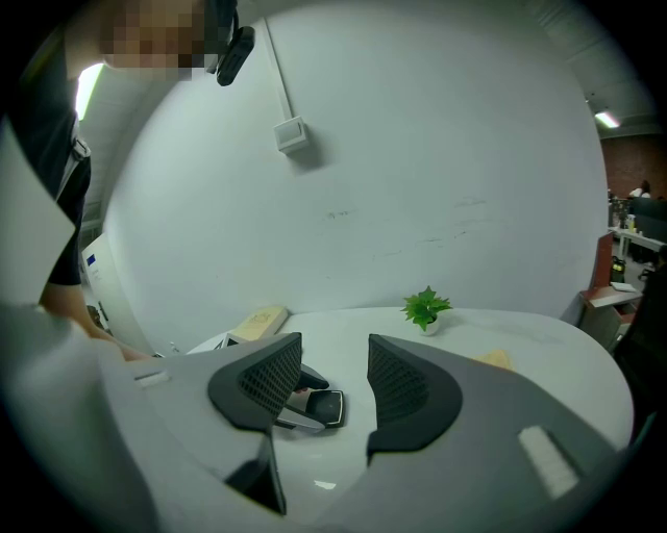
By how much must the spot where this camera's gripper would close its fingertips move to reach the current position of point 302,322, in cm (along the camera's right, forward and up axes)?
(-10.1, 41.5, -15.9)

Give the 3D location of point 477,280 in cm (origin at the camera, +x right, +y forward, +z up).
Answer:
(50.2, 43.3, -6.7)

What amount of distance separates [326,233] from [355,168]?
0.21 meters

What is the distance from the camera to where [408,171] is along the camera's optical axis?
1.265ft

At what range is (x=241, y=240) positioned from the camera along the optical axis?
52.9cm

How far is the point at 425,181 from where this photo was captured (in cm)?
38.5

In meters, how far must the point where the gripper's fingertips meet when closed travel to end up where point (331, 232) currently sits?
0.39

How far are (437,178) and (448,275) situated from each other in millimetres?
305

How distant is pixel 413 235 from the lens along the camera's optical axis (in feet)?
1.43

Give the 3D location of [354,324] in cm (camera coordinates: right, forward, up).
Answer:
(6.3, 44.7, -18.7)

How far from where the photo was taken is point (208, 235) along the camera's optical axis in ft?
1.81

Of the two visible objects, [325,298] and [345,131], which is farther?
[325,298]

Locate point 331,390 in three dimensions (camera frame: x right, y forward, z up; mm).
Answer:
(-4, 243, -241)

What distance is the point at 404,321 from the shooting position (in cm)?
39.7

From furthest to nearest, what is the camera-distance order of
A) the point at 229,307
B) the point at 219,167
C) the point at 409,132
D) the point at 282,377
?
the point at 229,307, the point at 219,167, the point at 409,132, the point at 282,377

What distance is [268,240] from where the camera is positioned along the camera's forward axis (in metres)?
0.51

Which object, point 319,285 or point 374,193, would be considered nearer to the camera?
point 374,193

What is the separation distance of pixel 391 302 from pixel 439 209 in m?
0.33

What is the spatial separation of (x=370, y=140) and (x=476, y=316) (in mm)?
560

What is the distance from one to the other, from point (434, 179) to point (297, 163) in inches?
15.96

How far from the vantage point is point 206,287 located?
2.101ft

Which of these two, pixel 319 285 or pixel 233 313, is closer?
pixel 319 285

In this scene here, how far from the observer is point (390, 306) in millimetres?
508

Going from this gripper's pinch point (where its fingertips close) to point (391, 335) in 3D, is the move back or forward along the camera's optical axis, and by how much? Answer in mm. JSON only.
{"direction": "forward", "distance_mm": 257}

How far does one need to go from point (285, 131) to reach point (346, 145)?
0.589ft

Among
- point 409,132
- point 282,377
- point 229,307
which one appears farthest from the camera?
point 229,307

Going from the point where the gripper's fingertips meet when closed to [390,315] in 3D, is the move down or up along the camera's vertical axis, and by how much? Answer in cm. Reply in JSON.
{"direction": "down", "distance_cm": 10.9}
